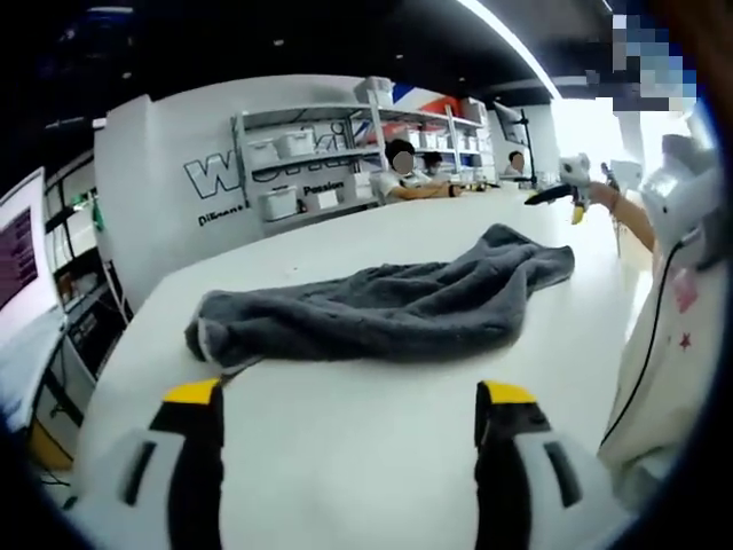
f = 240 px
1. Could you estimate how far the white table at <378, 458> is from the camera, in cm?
It's about 13.4cm away.
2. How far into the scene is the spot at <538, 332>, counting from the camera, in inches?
Its depth is about 8.2in.
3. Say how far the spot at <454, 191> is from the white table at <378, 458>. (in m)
I get 1.532m.
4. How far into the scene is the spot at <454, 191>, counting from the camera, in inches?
Roughly 54.4in from the viewpoint.
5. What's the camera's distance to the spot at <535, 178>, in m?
About 1.582m.
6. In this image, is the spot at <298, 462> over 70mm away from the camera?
Yes.
